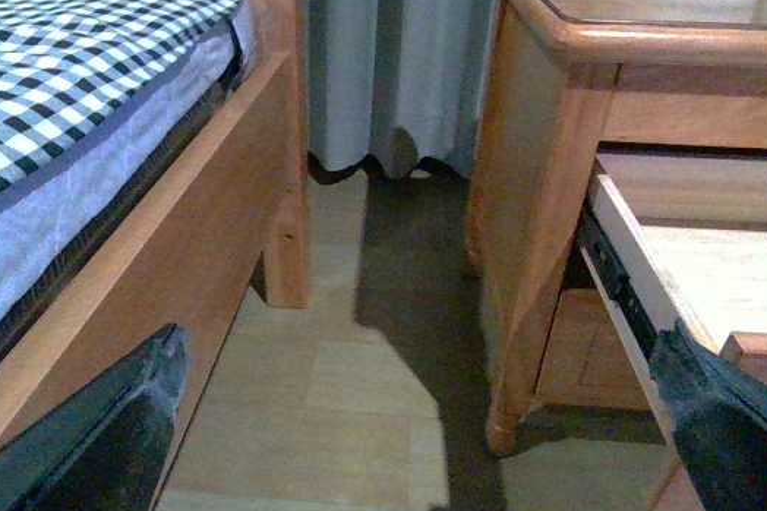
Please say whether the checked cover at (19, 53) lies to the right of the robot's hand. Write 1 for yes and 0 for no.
0
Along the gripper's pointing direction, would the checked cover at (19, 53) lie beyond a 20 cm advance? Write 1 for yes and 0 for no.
1
